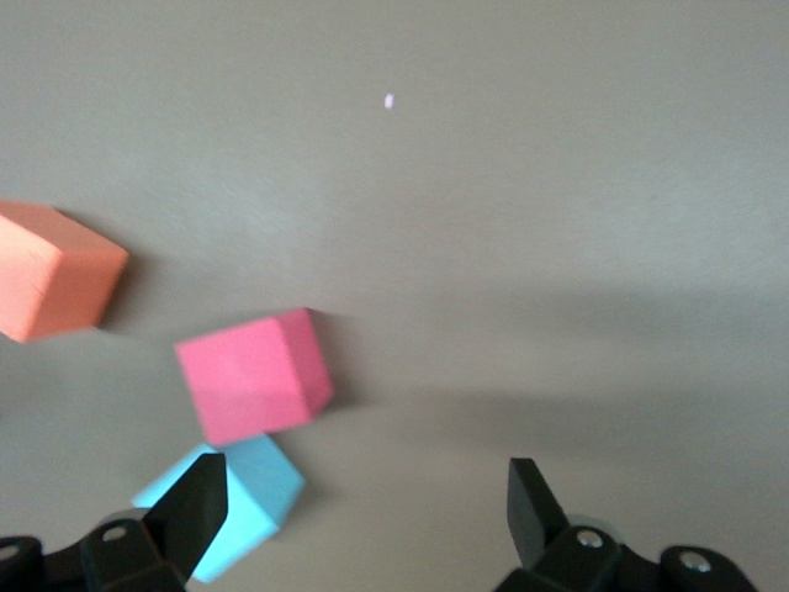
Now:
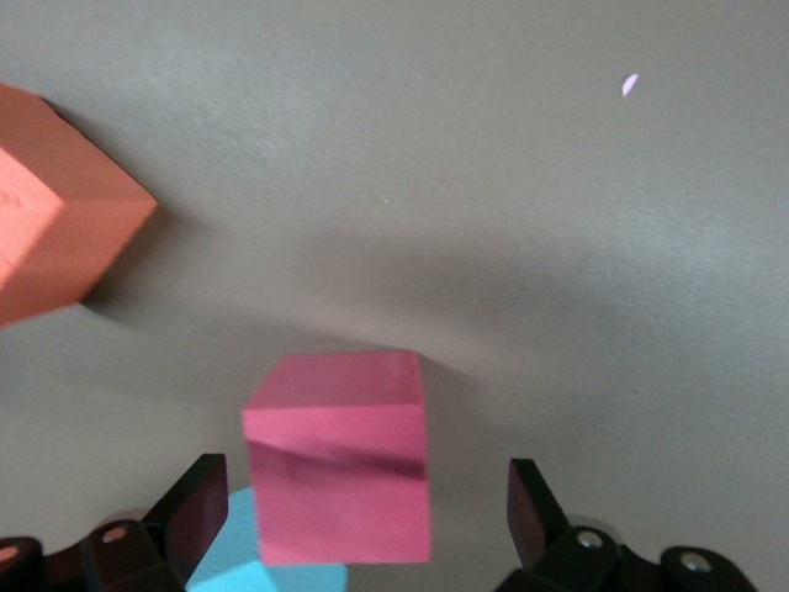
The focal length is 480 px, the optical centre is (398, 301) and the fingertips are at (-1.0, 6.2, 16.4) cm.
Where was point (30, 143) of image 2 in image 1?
[39, 223]
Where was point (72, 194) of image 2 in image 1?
[68, 247]
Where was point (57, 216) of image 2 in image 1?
[61, 261]
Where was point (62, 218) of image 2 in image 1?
[65, 262]
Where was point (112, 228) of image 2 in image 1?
[100, 269]
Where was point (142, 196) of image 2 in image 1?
[118, 250]
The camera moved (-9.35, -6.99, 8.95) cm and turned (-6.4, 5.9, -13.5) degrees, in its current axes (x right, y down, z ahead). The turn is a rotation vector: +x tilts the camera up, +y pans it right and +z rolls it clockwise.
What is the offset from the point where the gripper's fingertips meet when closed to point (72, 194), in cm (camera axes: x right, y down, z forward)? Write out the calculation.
Same point in image 1: (68, 247)
Lens distortion: small
Without the rotation = (68, 247) rotated by (6.4, -5.9, 13.5) degrees = (10, 94)
Disparity in y = 94 - 194 = -100 px
Pixels from centre = 94 - 301 = -207 px
Depth = (focal length * move down - pixels from centre * move ahead) / disparity = (480 * (-6.99) - (-207) * 8.95) / (-100) = (-3355.2 - (-1852.65)) / (-100) = -1502.55 / (-100) = 15.0 cm
Right of the camera = (x - centre x) * depth / focal length = (72 - 398) * 15.0 / 480 = -10.2 cm
Down from the camera = (y - centre y) * depth / focal length = (194 - 301) * 15.0 / 480 = -3.3 cm
From the fingertips = (right, down, depth) - fingertips = (-10.2, -3.3, 15.0) - (-1.0, 6.2, 16.4) = (-9.2, -9.5, -1.4) cm
Between the fingers? no
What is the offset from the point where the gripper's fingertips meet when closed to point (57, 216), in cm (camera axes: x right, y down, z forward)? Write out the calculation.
Same point in image 1: (61, 261)
Lens distortion: small
Without the rotation = (61, 261) rotated by (6.4, -5.9, 13.5) degrees = (-1, 108)
Disparity in y = 108 - 216 = -108 px
Pixels from centre = 108 - 301 = -193 px
Depth = (focal length * move down - pixels from centre * move ahead) / disparity = (480 * (-6.99) - (-193) * 8.95) / (-108) = (-3355.2 - (-1727.35)) / (-108) = -1627.85 / (-108) = 15.1 cm
Right of the camera ≈ -10.9 cm
Down from the camera ≈ -2.7 cm
From the fingertips = (right, down, depth) - fingertips = (-10.9, -2.7, 15.1) - (-1.0, 6.2, 16.4) = (-9.9, -8.9, -1.3) cm
Between the fingers? no
